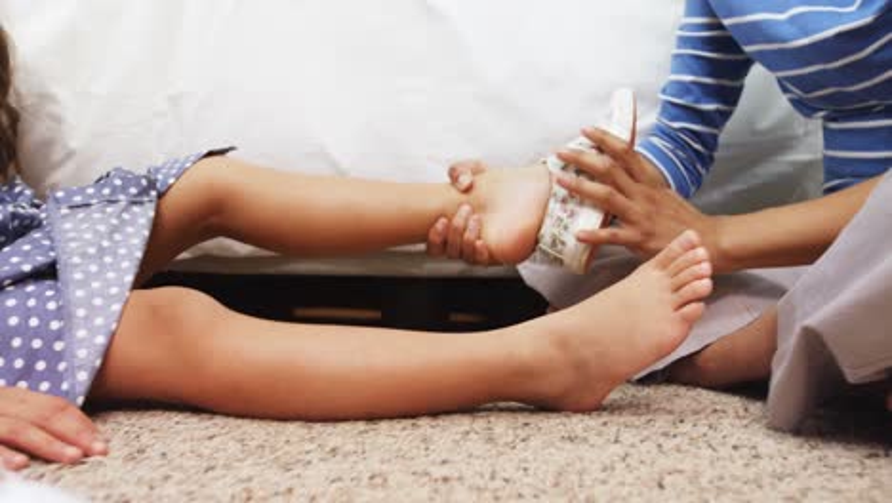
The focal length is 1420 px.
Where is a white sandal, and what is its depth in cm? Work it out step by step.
Position in the image: (574, 206)
Edge pixels: (551, 263), (624, 88)
Size in the image = sqrt((624 - 551)^2 + (263 - 88)^2) = 190 px
Physical size: about 16.0 cm
Distance from the camera = focal length * physical size / size in the image = 1420 * 16.0 / 190 = 119.6 cm
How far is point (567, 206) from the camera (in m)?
1.197
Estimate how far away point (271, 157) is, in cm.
130.0
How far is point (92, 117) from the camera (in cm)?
131.6
